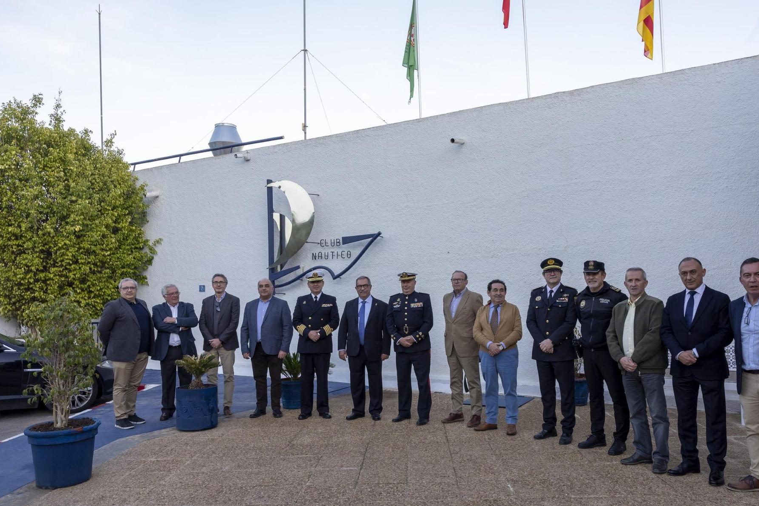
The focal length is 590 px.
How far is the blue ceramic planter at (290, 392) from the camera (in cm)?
737.5
